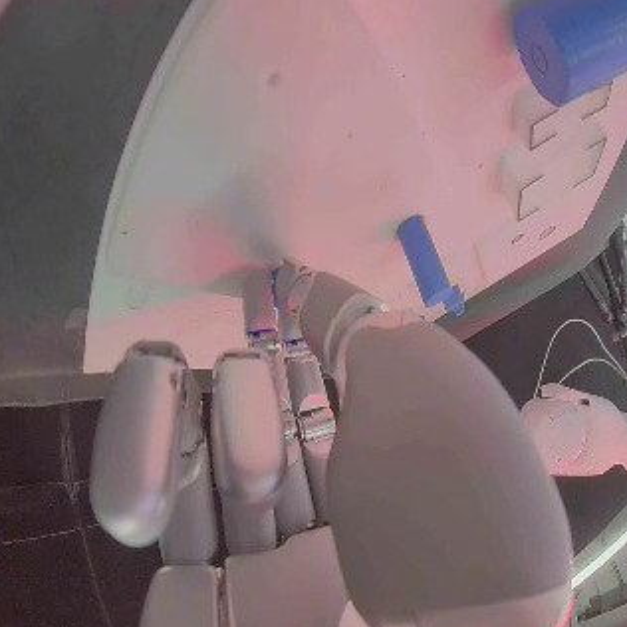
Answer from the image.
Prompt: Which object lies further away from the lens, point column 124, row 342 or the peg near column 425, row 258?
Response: Point column 124, row 342.

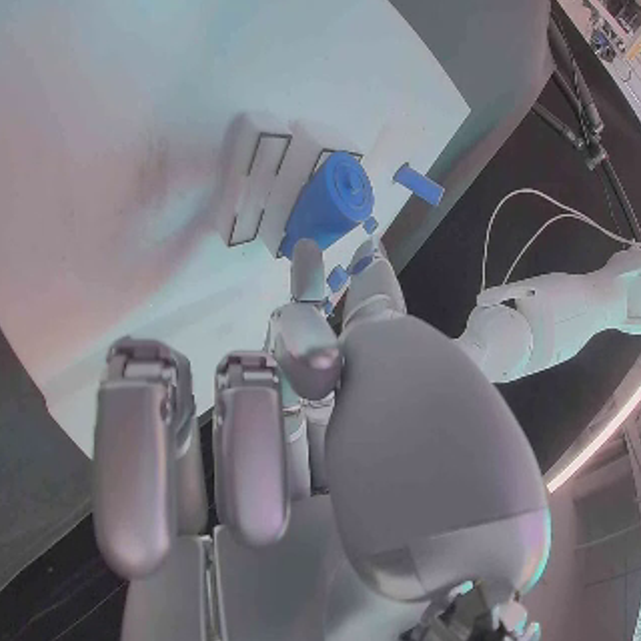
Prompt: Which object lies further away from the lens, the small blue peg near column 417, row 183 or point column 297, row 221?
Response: The small blue peg near column 417, row 183.

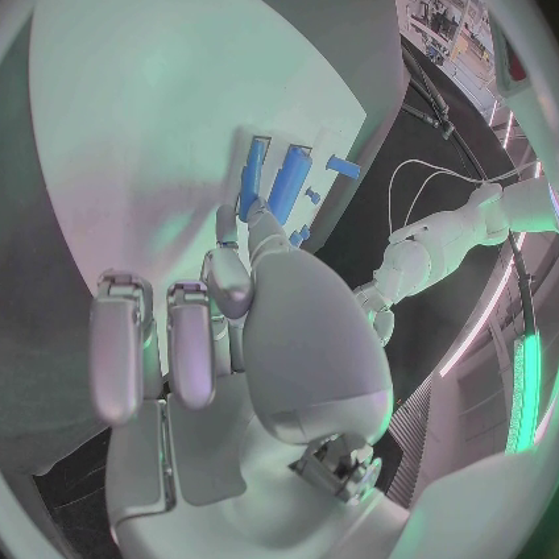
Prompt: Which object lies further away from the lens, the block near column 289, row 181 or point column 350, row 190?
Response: Point column 350, row 190.

